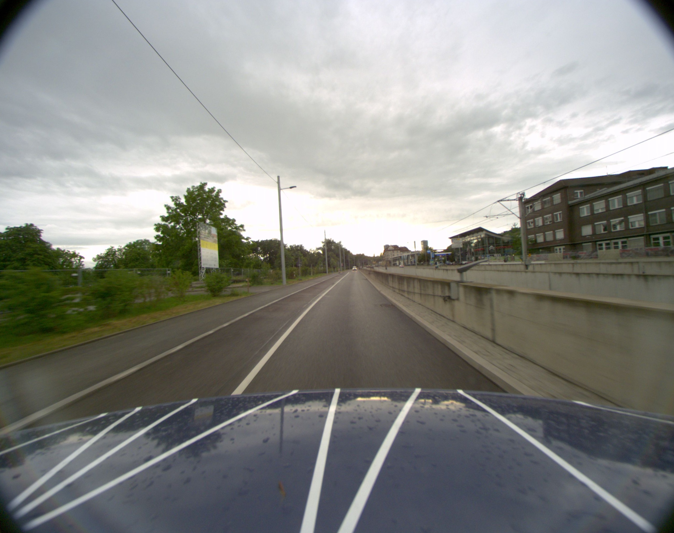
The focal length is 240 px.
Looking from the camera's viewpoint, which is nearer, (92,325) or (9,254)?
(92,325)

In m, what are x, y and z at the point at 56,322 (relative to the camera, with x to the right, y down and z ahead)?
(-7.83, 1.56, 6.65)

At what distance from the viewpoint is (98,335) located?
21.4 feet

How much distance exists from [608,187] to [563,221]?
10153 mm

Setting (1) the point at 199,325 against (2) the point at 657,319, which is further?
(2) the point at 657,319

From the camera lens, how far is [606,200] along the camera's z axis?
139ft

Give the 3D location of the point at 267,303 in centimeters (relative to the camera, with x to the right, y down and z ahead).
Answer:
(-327, 177, 1120)

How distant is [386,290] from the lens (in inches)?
577

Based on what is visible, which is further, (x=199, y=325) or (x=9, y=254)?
(x=9, y=254)

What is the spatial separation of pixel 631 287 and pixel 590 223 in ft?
170

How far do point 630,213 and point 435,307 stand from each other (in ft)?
185

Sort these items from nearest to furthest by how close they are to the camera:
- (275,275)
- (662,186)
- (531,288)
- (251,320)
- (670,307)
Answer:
(251,320) < (670,307) < (531,288) < (275,275) < (662,186)

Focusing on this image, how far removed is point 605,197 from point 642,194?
537cm

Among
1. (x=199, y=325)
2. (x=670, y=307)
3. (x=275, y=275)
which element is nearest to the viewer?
(x=199, y=325)

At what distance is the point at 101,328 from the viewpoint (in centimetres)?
721

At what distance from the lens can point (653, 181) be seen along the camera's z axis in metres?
35.7

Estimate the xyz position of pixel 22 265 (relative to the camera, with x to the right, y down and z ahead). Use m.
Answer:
(-57.12, -0.16, 43.44)

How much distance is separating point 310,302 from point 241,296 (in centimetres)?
504

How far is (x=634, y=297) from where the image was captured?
32.3ft

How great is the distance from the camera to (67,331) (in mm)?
6345

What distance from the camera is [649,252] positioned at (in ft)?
110

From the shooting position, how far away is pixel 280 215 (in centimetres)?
2390

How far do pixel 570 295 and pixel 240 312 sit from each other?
16669 mm
